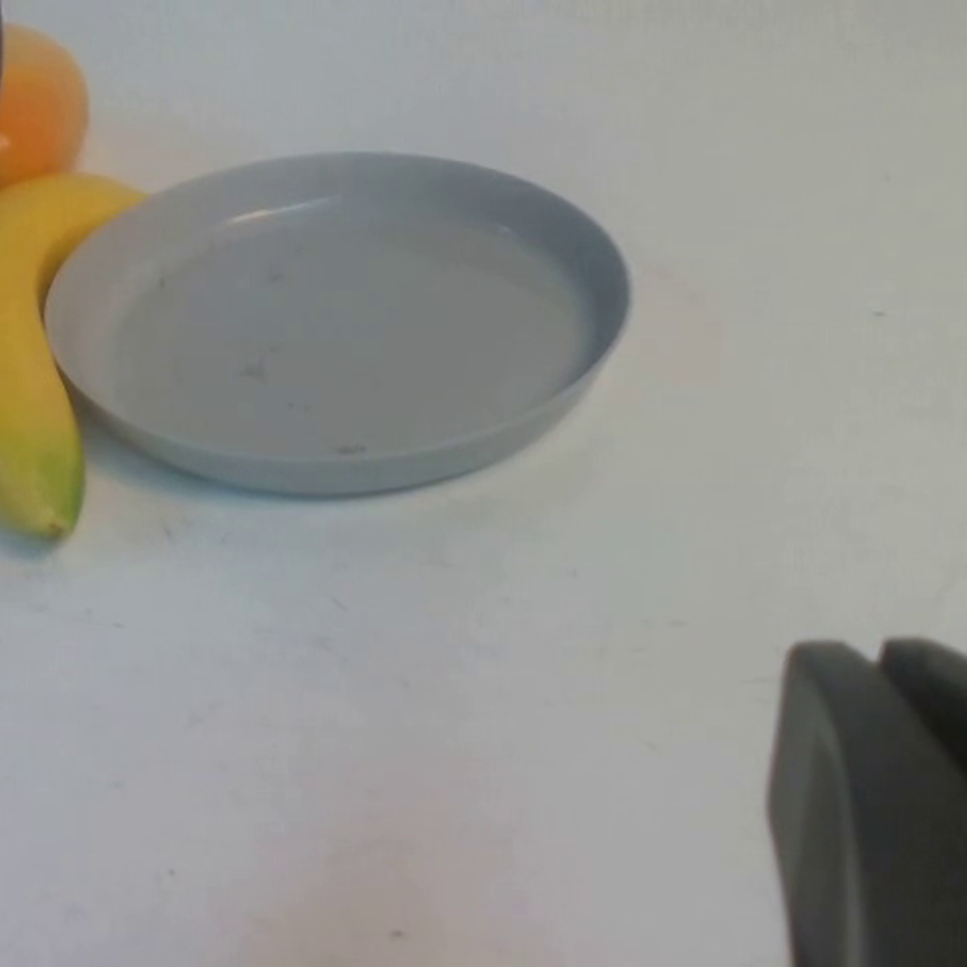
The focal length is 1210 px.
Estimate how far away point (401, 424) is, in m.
0.337
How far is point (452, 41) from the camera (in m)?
0.551
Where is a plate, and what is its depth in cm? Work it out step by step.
Position in the image: (337, 325)
Endpoints: (47, 325), (623, 325)
Size in the image = 623 - 47 = 576 px
Real size ≈ 16.5 cm
Depth = focal length · real size / size in the image = 1210 · 16.5 / 576 = 34.7 cm
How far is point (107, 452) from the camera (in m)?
0.334
